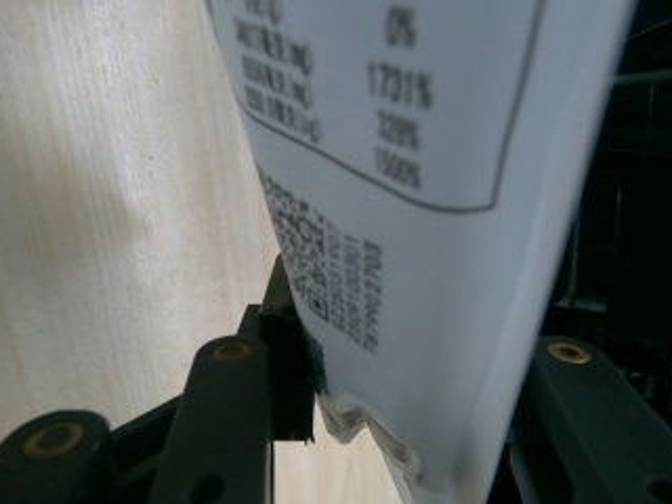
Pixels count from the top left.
**Camera-to-pixel <181, 290> range? In cm, please.**
roughly 18.5 centimetres

**Tell me the distance from the viewpoint to the pouch seen at <393, 158>. In cm, please.**
roughly 4.6 centimetres

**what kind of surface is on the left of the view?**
light wood-grain surface

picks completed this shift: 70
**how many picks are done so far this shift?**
70 picks have been completed this shift.

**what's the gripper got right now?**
a white printed packet

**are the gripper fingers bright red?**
No, the gripper fingers are black.

